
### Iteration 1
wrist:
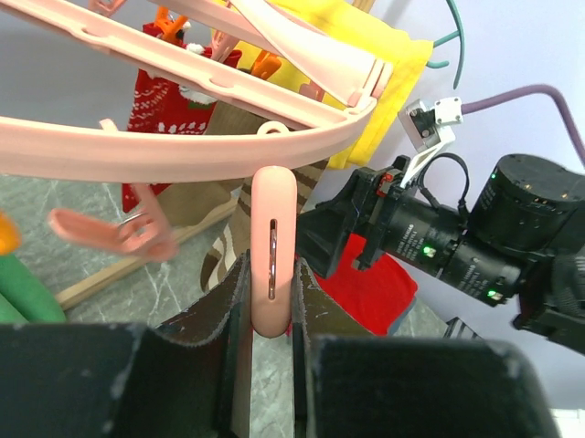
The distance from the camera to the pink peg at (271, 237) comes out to 11.9 centimetres.
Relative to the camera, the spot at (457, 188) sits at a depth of 63.6 centimetres.
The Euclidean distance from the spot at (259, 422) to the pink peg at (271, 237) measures 44.0 centimetres.
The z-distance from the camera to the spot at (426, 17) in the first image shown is 55.4 centimetres.

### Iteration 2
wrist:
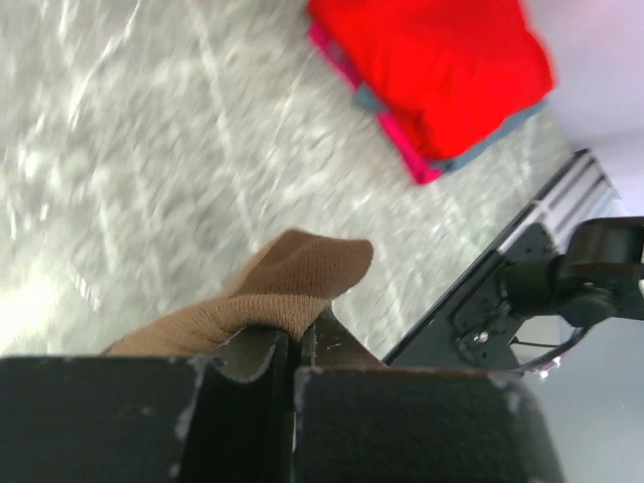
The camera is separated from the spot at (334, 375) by 3.3 centimetres.
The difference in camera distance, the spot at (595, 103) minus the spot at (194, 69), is 20.4 centimetres.
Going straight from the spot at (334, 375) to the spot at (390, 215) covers 37.6 centimetres.
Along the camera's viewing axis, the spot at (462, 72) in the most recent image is 40.7 centimetres out.

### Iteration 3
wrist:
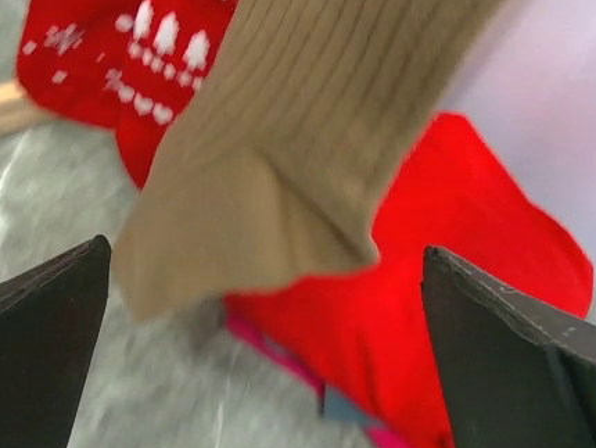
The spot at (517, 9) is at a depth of 46.3 centimetres.
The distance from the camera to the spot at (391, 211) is 39.3 centimetres.
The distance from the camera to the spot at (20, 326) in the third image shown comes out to 10.0 centimetres.
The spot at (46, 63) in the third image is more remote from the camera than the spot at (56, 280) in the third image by 13.9 centimetres.

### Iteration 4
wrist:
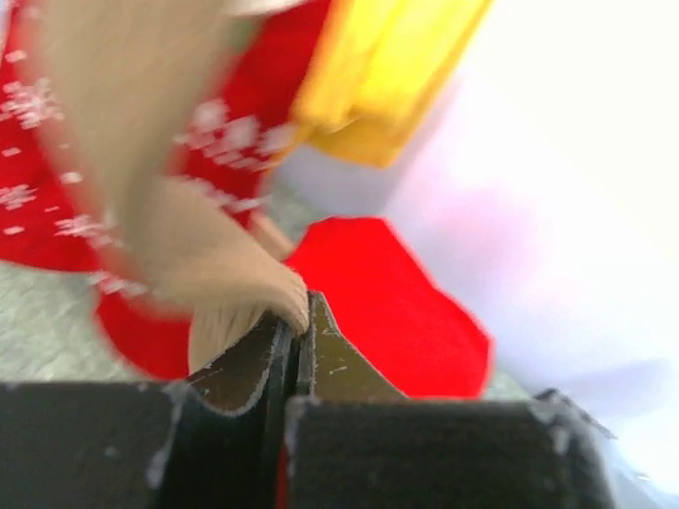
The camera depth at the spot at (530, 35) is 43.5 centimetres.
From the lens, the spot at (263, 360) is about 9.1 centimetres away.
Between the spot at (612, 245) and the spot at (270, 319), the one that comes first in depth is the spot at (270, 319).

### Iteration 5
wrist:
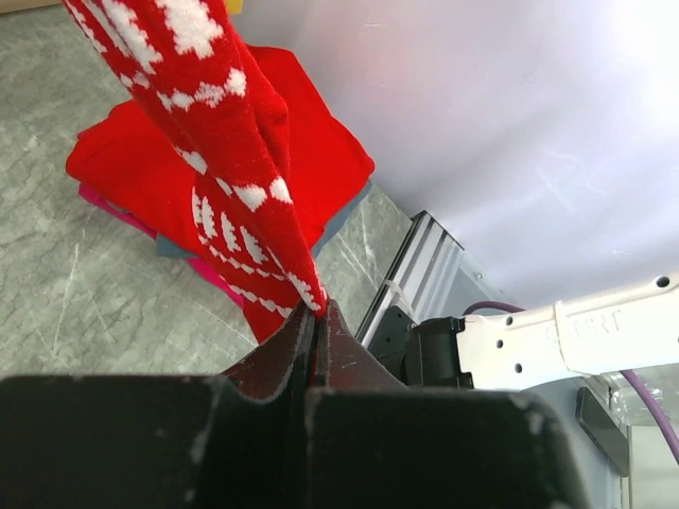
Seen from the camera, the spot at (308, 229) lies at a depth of 42.5 centimetres.
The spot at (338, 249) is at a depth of 51.4 centimetres.

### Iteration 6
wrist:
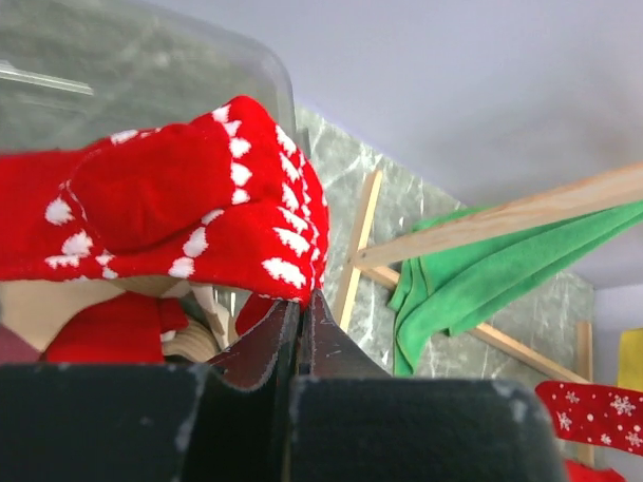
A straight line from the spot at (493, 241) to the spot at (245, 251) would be 44.6 centimetres long.
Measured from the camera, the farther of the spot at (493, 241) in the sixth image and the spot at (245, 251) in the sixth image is the spot at (493, 241) in the sixth image.
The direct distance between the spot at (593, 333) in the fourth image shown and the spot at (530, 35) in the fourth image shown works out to 32.1 centimetres.
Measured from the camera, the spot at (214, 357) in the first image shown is 6.0 centimetres away.
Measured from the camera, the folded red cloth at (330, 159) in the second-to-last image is 49.3 centimetres away.
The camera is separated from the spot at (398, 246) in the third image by 37.4 centimetres.
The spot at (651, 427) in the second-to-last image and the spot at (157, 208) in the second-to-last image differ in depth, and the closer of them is the spot at (157, 208) in the second-to-last image.
